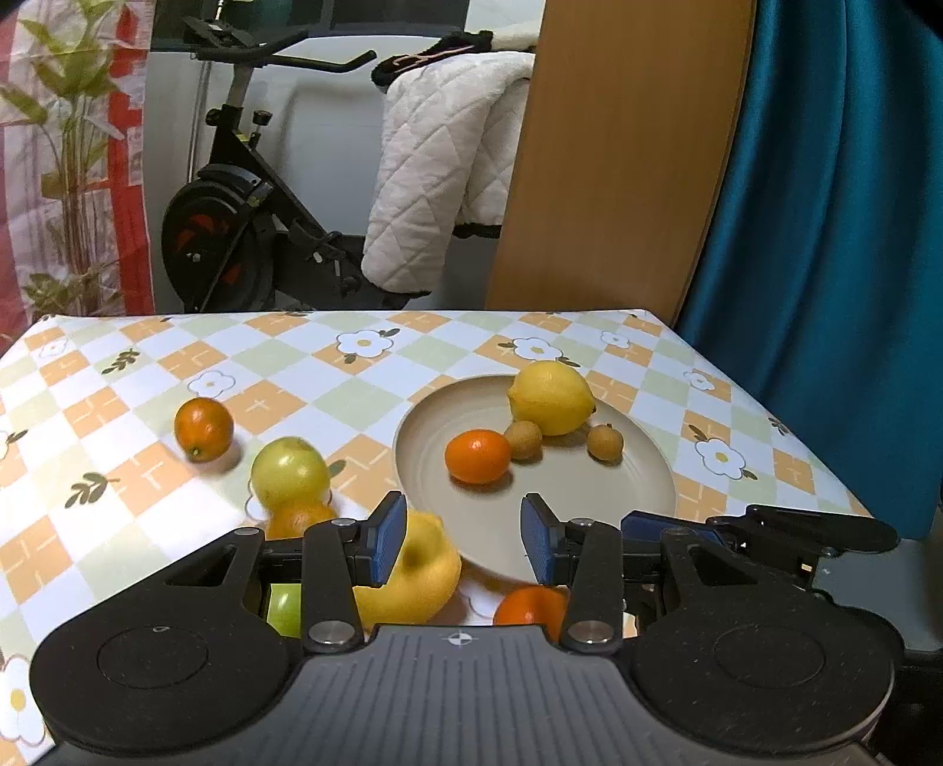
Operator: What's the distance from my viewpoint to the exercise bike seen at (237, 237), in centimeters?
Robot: about 102.7 centimeters
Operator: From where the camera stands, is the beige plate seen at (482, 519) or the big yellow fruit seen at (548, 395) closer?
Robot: the beige plate
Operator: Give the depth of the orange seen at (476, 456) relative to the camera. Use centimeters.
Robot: about 27.2 centimeters
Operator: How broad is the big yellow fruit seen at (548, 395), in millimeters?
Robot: about 61 millimeters
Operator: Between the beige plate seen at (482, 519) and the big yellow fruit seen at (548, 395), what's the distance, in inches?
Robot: about 4.0 inches
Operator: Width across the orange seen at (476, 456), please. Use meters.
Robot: about 0.042 meters
